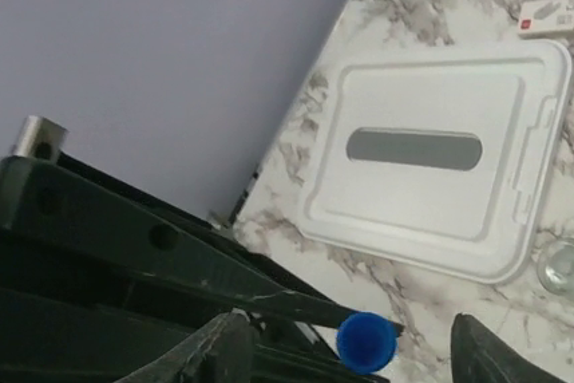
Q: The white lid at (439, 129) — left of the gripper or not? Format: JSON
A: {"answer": false}
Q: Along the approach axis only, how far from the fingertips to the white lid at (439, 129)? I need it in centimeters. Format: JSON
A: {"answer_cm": 36.2}
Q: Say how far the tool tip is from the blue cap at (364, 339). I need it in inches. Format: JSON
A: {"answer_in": 0.9}
